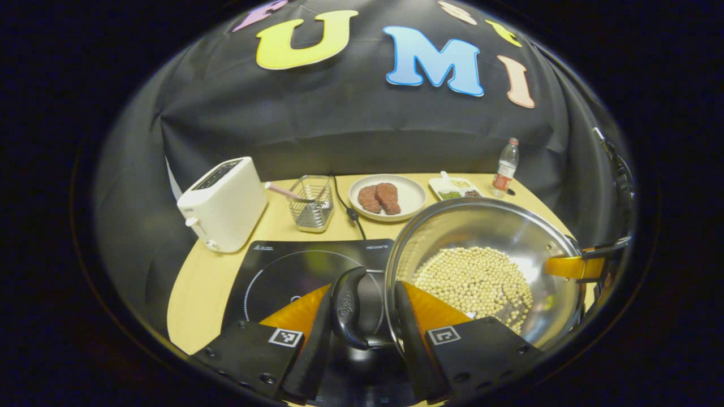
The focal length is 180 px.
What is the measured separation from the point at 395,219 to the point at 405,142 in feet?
1.063

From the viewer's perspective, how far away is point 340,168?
62.7cm

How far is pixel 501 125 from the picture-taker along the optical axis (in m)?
0.492

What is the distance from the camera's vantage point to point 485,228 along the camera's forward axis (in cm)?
22.3

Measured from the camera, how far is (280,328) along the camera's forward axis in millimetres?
66

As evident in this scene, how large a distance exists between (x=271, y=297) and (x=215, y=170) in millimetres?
411

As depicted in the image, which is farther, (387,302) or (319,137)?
(319,137)

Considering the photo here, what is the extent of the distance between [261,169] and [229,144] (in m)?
0.179

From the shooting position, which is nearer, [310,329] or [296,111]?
[310,329]

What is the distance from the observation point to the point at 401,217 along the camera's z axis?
0.426m

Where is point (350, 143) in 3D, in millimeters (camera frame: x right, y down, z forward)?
(-38, -238, 564)

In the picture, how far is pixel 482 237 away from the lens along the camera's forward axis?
0.227m

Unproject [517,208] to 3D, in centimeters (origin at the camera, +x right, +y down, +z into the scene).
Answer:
(23.4, 0.4, 19.8)

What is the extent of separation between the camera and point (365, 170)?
0.639 meters

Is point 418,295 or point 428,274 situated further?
point 428,274

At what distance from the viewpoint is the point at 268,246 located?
0.308 m

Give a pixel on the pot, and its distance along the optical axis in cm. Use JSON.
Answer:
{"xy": [486, 265], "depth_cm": 19.7}

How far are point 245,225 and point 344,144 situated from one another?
41.5 cm
